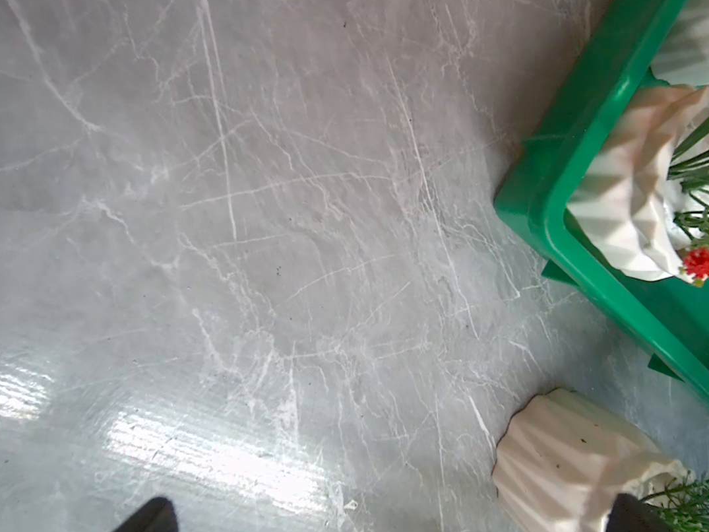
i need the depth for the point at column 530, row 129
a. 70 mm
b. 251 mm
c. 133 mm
b
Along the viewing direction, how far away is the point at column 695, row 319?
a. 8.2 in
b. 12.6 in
b
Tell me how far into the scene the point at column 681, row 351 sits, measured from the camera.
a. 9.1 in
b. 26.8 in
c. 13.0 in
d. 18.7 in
a
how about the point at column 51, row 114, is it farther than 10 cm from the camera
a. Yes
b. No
a
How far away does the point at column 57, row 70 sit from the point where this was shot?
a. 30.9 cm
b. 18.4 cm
b
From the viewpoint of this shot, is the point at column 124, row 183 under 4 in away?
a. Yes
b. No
b
